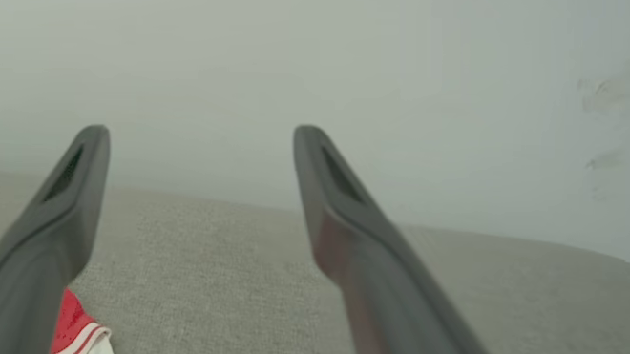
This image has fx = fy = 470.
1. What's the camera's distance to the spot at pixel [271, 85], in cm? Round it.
I'd say 57 centimetres.
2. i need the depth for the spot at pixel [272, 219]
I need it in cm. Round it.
44 centimetres.
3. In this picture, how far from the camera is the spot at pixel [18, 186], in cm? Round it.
Roughly 41 centimetres from the viewpoint.
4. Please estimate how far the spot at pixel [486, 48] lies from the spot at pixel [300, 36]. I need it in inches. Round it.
8 inches or so.
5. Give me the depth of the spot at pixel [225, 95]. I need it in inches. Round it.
That's 22 inches.
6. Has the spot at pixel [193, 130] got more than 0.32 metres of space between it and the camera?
yes
